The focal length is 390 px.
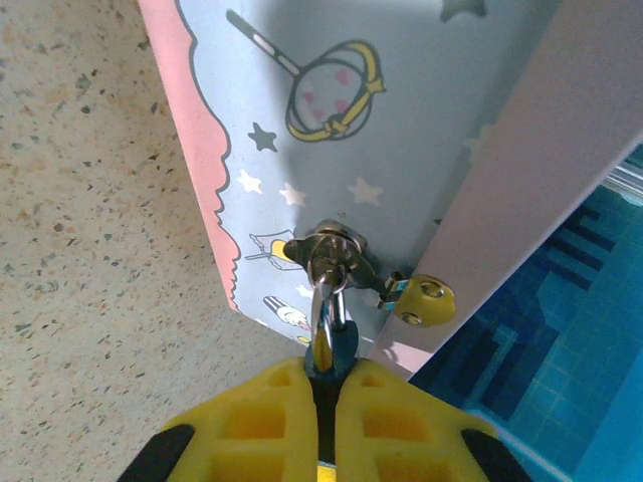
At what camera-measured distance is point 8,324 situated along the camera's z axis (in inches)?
4.17

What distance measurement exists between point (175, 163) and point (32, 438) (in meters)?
0.114

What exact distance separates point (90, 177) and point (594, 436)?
762 millimetres

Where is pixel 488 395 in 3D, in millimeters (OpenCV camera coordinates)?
(276, 255, 640)

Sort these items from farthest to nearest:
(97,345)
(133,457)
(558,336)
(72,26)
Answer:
(558,336)
(133,457)
(97,345)
(72,26)

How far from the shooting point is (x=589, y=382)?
62.3 cm

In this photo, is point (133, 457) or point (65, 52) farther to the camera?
point (133, 457)

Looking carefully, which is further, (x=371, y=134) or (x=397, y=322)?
(x=397, y=322)

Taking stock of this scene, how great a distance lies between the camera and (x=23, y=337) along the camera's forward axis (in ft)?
0.369

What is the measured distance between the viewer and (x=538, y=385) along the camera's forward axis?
63.3 cm

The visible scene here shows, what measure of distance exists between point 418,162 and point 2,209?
0.300ft

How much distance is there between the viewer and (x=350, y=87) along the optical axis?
0.062 metres

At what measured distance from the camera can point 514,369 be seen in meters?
0.646

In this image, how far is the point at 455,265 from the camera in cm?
7.7

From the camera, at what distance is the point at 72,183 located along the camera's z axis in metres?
0.099

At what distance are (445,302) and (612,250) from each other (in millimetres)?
767

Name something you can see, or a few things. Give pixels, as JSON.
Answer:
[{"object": "metal hasp ring", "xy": [327, 245]}]

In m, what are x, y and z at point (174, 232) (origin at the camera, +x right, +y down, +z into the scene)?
(-0.054, -0.003, 0.143)
